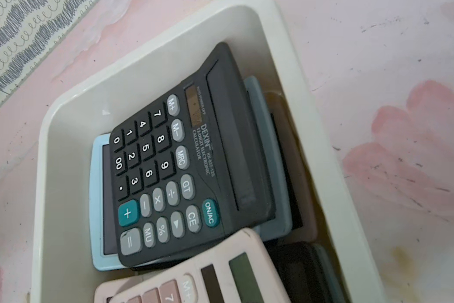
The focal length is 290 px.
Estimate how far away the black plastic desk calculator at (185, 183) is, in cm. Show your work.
Real span ≈ 11.9 cm
Edge pixels: (165, 93), (201, 250)
Span in the image = √((201 - 165)² + (250 - 93)²) = 161 px
Depth = focal length · real span / span in the image = 290 · 11.9 / 161 = 21.4 cm
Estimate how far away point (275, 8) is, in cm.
17.5
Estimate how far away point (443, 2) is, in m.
0.259
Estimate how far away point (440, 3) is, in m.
0.261
